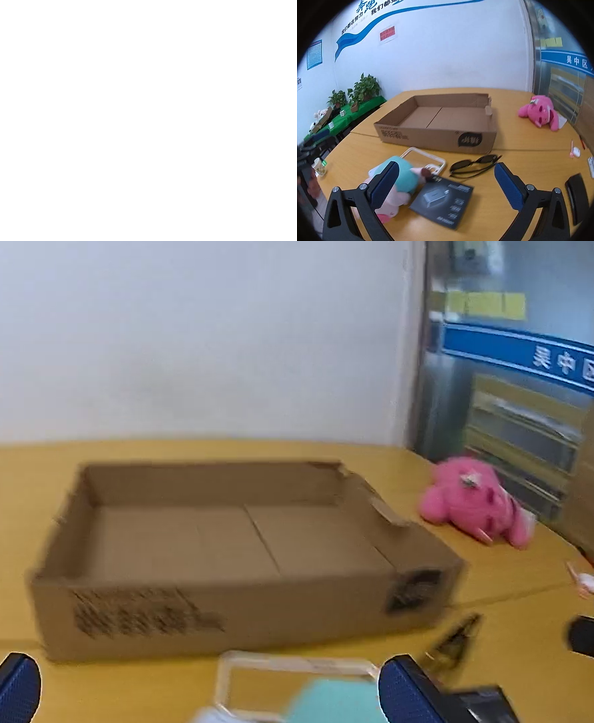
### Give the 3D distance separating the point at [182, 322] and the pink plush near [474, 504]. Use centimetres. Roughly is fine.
82 centimeters

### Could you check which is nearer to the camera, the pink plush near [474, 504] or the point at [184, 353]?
The pink plush near [474, 504]

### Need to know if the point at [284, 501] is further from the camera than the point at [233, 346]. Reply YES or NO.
NO

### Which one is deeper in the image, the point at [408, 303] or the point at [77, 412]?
The point at [408, 303]

